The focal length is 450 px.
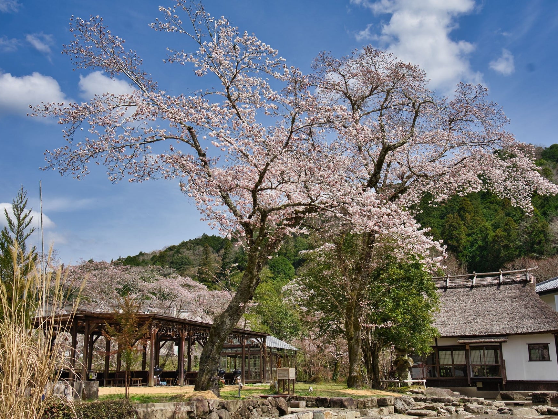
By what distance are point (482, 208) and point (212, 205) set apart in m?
32.7

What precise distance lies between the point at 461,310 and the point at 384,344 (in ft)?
19.0

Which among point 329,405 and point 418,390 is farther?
point 418,390

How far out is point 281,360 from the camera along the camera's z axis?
17.9 metres

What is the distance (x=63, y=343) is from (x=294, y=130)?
5.92m

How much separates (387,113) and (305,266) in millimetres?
5970

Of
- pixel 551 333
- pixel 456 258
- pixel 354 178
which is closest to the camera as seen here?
pixel 354 178

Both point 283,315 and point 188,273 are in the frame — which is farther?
point 188,273

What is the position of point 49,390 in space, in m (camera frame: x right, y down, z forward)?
(-1.60, 1.26, 3.22)

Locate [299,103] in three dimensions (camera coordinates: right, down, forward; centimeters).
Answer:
(39, -201, 862)

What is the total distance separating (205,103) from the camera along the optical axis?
29.9 ft

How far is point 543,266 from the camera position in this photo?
2757 cm

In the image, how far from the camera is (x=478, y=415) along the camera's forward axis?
1125cm

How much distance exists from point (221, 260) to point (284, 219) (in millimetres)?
29772

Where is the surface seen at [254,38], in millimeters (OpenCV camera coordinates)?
(-460, -3243, 8635)

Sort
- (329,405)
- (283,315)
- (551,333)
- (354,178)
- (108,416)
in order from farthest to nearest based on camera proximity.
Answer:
1. (283,315)
2. (551,333)
3. (354,178)
4. (329,405)
5. (108,416)

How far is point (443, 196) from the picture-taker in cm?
1379

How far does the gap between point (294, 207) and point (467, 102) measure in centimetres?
701

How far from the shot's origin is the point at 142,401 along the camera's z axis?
7.74m

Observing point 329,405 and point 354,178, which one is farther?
point 354,178

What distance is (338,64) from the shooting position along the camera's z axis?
1331 centimetres

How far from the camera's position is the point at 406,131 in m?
13.5

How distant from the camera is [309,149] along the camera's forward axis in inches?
405
